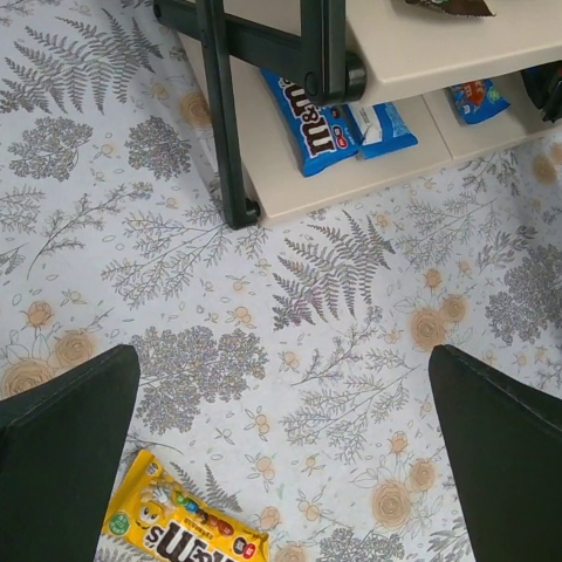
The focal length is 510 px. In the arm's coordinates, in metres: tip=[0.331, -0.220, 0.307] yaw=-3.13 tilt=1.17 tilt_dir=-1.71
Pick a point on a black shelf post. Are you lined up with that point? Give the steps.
Black shelf post: at (310, 59)
Spot straight below the gripper: (168, 398)
Gap right in the image ≈ 0.035 m
Gap up in the image ≈ 0.164 m
Image right, in the arm's axes = (cos(yaw), sin(yaw)) = (cos(-3.13), sin(-3.13)) = (-1.000, -0.012)
Image up, in the arm's axes = (-sin(yaw), cos(yaw)) = (0.012, -1.000)
Move = gap right × image right + gap up × image up = 0.035 × (-1.000, -0.012) + 0.164 × (0.012, -1.000) = (-0.033, -0.164) m
Goal = tip + move = (0.331, -0.220) + (-0.033, -0.164) = (0.298, -0.384) m
Distance to move = √((-0.033)² + (-0.164)²) = 0.167 m
Lined up (within 0.02 m)? 0.167 ≥ 0.02, so no
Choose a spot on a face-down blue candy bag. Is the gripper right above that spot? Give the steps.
Face-down blue candy bag: at (383, 135)
Spot straight below the gripper: (168, 398)
Gap right in the image ≈ 0.182 m
Gap up in the image ≈ 0.254 m
Image right, in the arm's axes = (cos(yaw), sin(yaw)) = (cos(-3.13), sin(-3.13)) = (-1.000, -0.012)
Image up, in the arm's axes = (-sin(yaw), cos(yaw)) = (0.012, -1.000)
Move = gap right × image right + gap up × image up = 0.182 × (-1.000, -0.012) + 0.254 × (0.012, -1.000) = (-0.179, -0.256) m
Goal = tip + move = (0.331, -0.220) + (-0.179, -0.256) = (0.152, -0.476) m
Distance to move = √((-0.179)² + (-0.256)²) = 0.312 m
Lined up (within 0.02 m)? 0.312 ≥ 0.02, so no
